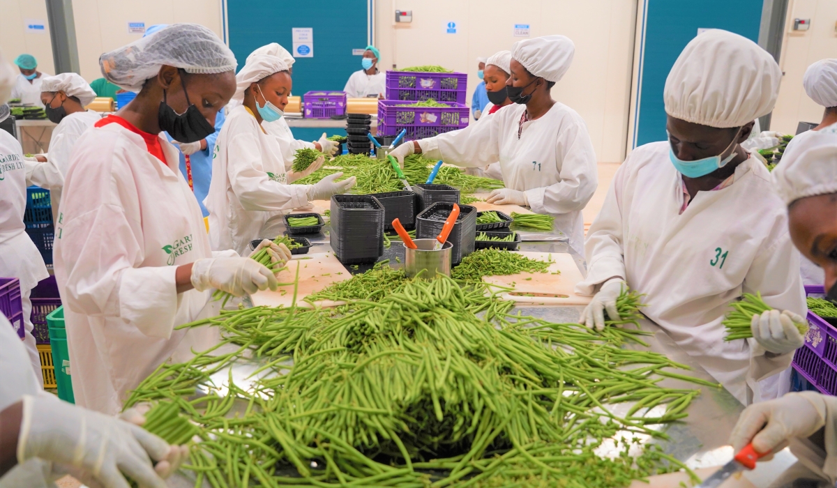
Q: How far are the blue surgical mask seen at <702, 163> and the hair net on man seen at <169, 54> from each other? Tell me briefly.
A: I'd say 3.9 ft.
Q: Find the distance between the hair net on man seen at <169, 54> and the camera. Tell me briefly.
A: 5.2 ft.
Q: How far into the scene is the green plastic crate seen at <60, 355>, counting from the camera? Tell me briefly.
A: The depth is 7.3 ft.
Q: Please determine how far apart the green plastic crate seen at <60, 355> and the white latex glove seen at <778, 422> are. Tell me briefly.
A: It comes to 6.5 ft.
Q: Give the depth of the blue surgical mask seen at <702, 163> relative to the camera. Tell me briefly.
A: Roughly 5.2 ft from the viewpoint.
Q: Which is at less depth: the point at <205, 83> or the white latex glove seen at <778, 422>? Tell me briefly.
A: the white latex glove seen at <778, 422>
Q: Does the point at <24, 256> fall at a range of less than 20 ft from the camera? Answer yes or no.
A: Yes
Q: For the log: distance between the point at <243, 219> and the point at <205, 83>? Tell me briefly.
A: About 3.6 ft, straight-line.
